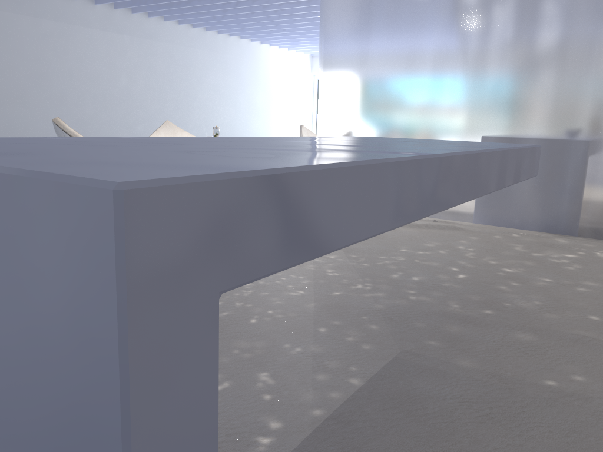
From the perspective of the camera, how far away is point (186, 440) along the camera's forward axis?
273 mm

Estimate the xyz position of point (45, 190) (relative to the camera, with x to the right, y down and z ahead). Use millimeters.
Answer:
(-119, -16, 243)

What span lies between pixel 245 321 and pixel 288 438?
37 centimetres

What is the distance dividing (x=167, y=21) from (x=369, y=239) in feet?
28.7

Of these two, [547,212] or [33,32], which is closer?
[547,212]

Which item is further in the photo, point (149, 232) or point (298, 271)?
point (298, 271)

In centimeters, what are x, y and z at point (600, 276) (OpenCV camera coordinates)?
(80, 14, 140)

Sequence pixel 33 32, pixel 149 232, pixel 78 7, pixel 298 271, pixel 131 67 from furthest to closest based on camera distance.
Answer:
pixel 131 67 > pixel 78 7 > pixel 33 32 > pixel 298 271 > pixel 149 232

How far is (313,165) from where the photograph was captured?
13.6 inches

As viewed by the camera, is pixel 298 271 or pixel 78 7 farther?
pixel 78 7

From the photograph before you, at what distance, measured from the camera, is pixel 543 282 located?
133cm

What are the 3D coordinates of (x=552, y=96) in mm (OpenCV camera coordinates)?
(983, -507, 2049)

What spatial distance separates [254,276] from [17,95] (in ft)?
26.8

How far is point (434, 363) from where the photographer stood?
2.77 feet

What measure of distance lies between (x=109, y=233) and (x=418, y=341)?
0.79m

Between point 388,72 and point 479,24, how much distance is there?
43 centimetres

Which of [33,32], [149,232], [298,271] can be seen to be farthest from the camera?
[33,32]

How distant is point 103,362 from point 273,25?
10117 millimetres

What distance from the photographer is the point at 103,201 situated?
221 millimetres

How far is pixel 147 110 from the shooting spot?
9.16 meters

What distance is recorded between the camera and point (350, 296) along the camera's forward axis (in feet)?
3.71

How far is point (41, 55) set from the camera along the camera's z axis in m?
7.45

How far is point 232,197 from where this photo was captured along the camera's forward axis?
0.91ft
